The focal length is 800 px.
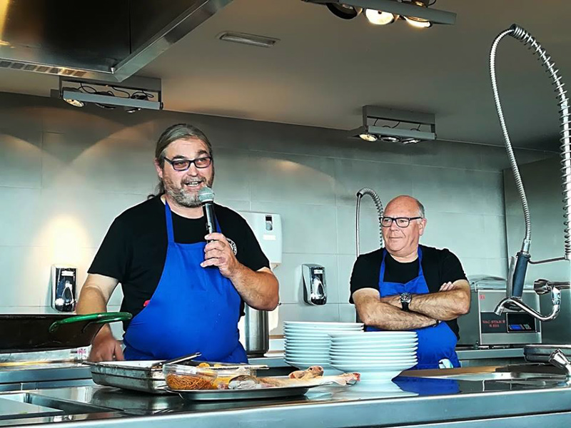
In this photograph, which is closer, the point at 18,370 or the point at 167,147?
the point at 167,147

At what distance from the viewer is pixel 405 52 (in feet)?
13.8

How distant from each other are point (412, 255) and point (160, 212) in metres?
1.44

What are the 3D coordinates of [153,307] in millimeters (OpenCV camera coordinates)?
(-408, 287, 2477)

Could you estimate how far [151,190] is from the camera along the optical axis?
5188 millimetres

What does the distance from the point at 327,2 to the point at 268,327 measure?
2825 mm

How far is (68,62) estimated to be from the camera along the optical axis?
2.25 m

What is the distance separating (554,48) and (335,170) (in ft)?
6.58

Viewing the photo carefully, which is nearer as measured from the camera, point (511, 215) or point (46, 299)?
point (46, 299)

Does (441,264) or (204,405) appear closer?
(204,405)

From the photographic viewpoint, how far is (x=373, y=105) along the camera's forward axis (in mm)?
5289

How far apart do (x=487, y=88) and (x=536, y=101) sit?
22.0 inches

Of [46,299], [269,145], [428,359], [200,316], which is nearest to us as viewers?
[200,316]

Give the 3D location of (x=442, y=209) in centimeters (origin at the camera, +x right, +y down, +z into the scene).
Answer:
(123, -4, 629)

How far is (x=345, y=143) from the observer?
5.92m

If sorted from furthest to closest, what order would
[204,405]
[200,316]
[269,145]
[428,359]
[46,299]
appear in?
[269,145] > [46,299] > [428,359] > [200,316] > [204,405]

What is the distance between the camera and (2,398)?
1635 mm

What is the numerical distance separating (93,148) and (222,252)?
9.63ft

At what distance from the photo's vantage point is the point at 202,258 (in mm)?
2564

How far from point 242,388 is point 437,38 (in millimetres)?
2961

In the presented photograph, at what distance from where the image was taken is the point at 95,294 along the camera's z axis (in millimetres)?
2523

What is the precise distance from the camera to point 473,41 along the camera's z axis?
159 inches

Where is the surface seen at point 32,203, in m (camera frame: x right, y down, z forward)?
(-1.51, -0.06, 4.79)
